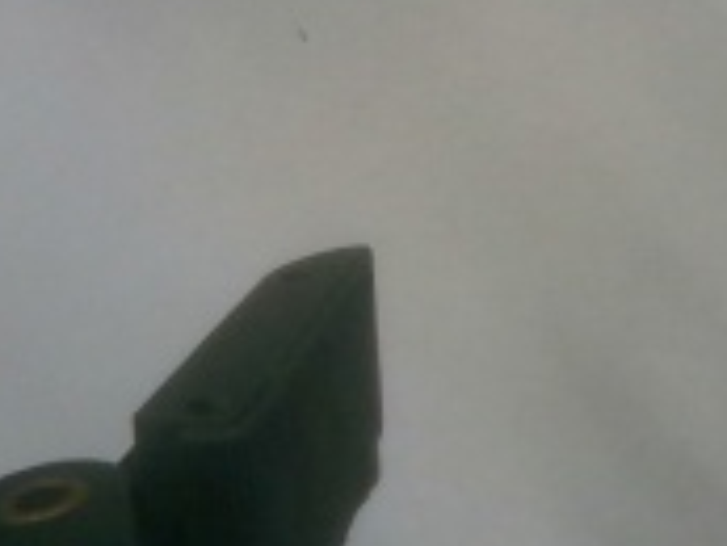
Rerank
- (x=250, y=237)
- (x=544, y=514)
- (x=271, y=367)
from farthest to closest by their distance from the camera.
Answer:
1. (x=250, y=237)
2. (x=544, y=514)
3. (x=271, y=367)

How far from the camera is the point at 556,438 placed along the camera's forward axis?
6.76 inches

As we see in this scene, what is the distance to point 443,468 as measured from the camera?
0.575 ft

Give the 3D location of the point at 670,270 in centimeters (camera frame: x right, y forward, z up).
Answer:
(6.1, 17.5, 0.0)

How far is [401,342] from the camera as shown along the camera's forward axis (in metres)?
0.18

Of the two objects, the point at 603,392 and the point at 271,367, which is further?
the point at 603,392

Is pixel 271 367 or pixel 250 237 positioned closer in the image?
pixel 271 367

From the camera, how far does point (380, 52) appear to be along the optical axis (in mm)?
203

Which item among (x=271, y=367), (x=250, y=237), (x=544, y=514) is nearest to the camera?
(x=271, y=367)

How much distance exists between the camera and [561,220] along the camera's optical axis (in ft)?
0.60

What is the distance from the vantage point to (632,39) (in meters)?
0.19

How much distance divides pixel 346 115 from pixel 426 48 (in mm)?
23

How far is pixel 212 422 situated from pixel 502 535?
0.11 m

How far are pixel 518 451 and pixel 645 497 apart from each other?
0.03m

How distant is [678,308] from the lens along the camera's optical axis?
0.17 m

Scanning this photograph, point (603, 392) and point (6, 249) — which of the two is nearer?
point (603, 392)

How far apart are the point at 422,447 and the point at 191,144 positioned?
8.2cm

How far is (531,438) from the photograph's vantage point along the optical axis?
17.3cm

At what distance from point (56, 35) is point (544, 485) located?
14.7 cm

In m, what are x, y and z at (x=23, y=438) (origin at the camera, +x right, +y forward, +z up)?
(-0.063, 0.196, -0.032)

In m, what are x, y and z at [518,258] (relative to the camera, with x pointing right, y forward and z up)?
(0.032, 0.183, 0.003)

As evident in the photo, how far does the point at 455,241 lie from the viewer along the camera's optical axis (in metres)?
0.19

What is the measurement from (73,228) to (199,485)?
14.6cm
